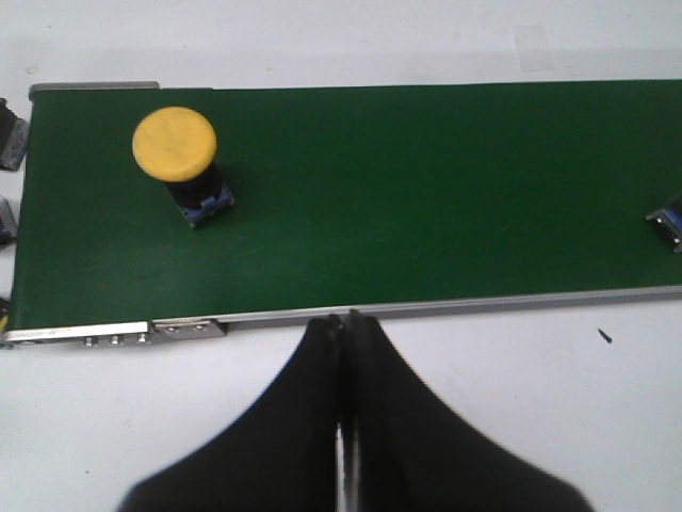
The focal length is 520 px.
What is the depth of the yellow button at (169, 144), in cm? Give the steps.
Real size ≈ 3.7 cm
Edge pixels: (132, 144), (216, 144)
Size in the image = 216 - 132 = 84 px
Depth = focal length · real size / size in the image = 520 · 3.7 / 84 = 22.9 cm
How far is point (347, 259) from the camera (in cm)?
31.3
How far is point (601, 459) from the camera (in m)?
0.359
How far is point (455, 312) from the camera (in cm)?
38.2
